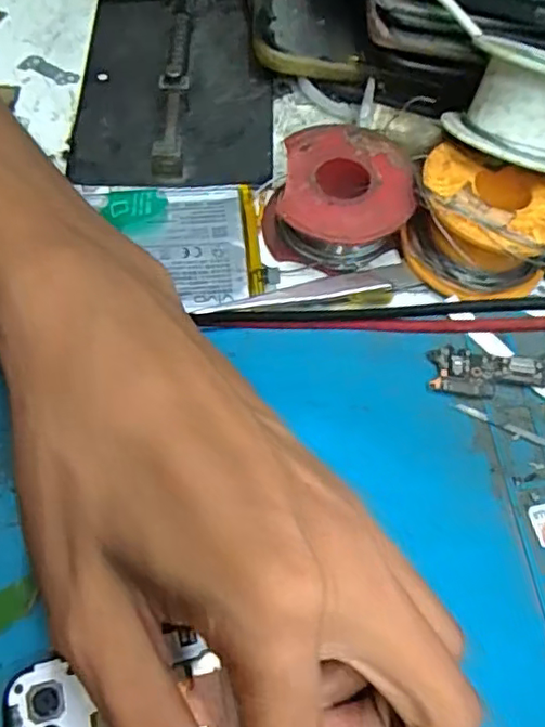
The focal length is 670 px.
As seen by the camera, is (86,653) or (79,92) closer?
(86,653)

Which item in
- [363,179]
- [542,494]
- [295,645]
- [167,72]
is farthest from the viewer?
[167,72]

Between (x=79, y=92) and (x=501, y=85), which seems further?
(x=79, y=92)

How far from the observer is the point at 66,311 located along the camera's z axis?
150mm

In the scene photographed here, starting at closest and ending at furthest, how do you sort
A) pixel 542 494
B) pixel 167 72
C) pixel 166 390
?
pixel 166 390 → pixel 542 494 → pixel 167 72

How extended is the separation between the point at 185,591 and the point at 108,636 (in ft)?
0.081

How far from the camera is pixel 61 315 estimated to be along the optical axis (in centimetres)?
14.9

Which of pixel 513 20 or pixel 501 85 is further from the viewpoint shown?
pixel 513 20

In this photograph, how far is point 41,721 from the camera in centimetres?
16.1

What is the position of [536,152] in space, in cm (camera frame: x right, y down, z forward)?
(8.6, -6.9, 22.2)

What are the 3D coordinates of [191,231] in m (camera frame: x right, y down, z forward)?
(-0.030, -0.047, 0.242)

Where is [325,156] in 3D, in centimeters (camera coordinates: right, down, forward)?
(1.8, -7.2, 23.6)

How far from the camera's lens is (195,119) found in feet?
0.908

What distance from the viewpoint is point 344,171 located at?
23.3 cm

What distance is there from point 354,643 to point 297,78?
226 mm

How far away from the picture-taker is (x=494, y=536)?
0.195 meters

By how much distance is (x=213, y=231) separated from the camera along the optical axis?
0.243 m

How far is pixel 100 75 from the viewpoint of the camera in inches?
11.15

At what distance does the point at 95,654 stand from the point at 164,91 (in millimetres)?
218

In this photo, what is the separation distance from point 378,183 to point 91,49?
15.1 cm

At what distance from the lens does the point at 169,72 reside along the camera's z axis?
265 mm

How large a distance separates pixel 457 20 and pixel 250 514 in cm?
20.8

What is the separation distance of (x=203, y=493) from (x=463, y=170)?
15.5 cm
